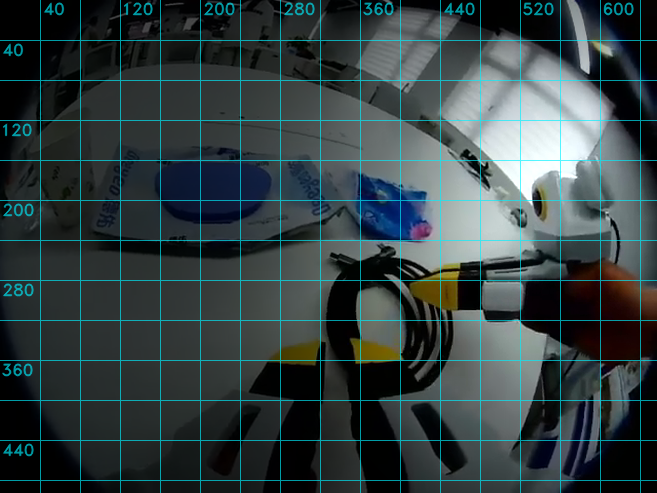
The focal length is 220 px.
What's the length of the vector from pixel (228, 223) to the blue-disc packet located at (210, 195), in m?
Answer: 0.029 metres
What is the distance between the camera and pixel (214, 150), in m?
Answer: 0.189 metres
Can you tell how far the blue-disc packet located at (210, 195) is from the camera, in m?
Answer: 0.148 metres
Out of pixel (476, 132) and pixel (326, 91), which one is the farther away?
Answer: pixel (476, 132)
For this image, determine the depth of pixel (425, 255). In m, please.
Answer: 0.254 metres
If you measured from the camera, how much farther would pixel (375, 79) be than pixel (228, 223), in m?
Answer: 2.868 metres
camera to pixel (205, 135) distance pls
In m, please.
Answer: 0.214 metres
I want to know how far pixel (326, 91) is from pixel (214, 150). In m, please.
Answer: 0.717 metres
